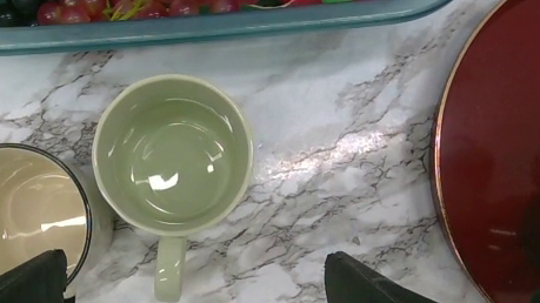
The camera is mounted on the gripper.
[request] How distant is the pale green mug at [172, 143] from the gripper fingertips? Tell me briefly.
[reply] 19.5 cm, roughly.
[request] Relative to the gripper, is the red plate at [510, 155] on the left? (yes/no)
[reply] No.
[request] How far into the scene is the red plate, counting from the camera? Tell me briefly.
[reply] Roughly 34.0 cm from the viewpoint.
